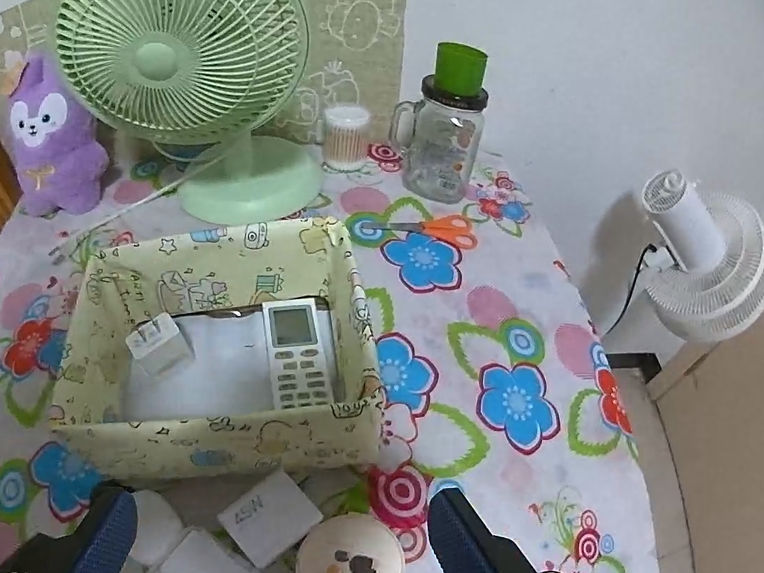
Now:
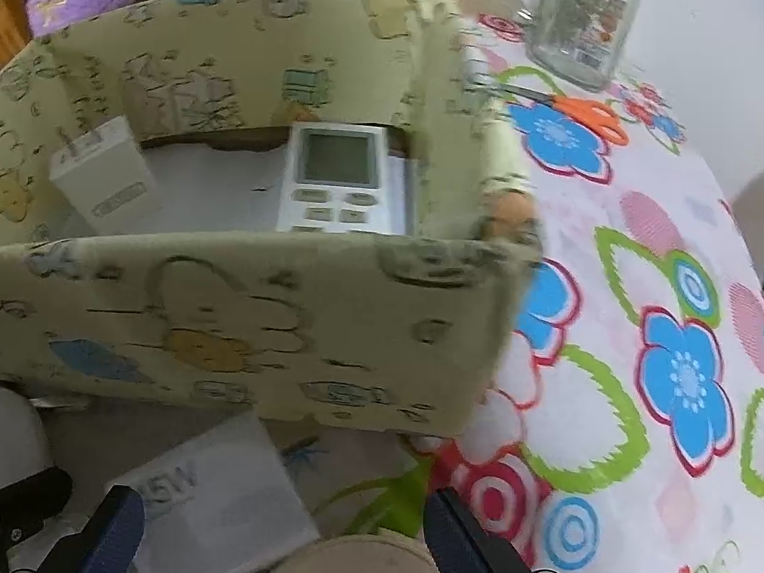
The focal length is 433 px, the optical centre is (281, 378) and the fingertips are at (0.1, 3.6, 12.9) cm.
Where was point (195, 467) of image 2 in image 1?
[260, 498]
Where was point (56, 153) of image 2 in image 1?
[128, 337]
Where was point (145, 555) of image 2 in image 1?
[244, 545]
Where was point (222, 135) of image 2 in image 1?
[218, 310]
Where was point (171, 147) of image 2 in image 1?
[184, 318]
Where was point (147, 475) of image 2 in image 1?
[237, 507]
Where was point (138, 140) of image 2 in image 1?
[177, 326]
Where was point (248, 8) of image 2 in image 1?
[235, 244]
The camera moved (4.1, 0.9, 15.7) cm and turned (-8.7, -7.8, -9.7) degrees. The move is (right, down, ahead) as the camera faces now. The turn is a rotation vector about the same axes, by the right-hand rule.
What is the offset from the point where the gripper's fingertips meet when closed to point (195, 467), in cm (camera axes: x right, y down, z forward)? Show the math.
In image 1: (260, 498)
Lens distortion: small
Without the rotation = (260, 498) rotated by (8.7, 7.8, 9.7) degrees = (305, 430)
Shift in x = 305 - 195 = 110 px
Pixels from centre = 305 - 281 = 24 px
Depth = (focal length * move right - pixels from centre * move ahead) / shift = (433 * 4.1 - 24 * 15.7) / 110 = (1775.3 - 376.8) / 110 = 1398.5 / 110 = 12.7 cm
Right of the camera = (x - centre x) * depth / focal length = (195 - 281) * 12.7 / 433 = -2.5 cm
Down from the camera = (y - centre y) * depth / focal length = (467 - 378) * 12.7 / 433 = 2.6 cm
Offset = (right, down, depth) - fingertips = (-2.5, 2.6, 12.7) - (0.1, 3.6, 12.9) = (-2.6, -1.0, -0.2) cm
Between the fingers? maybe
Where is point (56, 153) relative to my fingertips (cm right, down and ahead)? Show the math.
In image 1: (128, 337)
Lens distortion: too large to triangulate
Depth ~ 16.0 cm
Right of the camera ~ -10.3 cm
Down from the camera ~ -10.4 cm
Offset = (right, down, depth) - fingertips = (-10.3, -10.4, 16.0) - (0.1, 3.6, 12.9) = (-10.4, -14.0, 3.1) cm
Between the fingers? no
